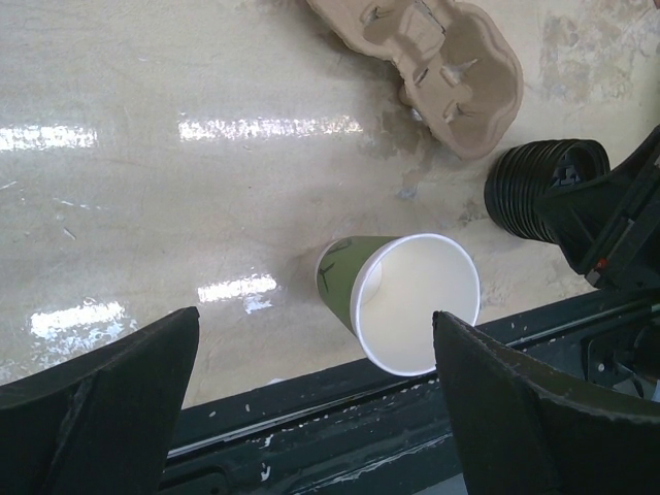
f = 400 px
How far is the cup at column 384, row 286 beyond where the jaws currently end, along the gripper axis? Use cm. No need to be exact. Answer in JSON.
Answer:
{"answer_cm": 13}
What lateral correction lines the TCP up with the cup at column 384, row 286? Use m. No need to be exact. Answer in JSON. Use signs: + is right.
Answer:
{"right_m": 0.05}
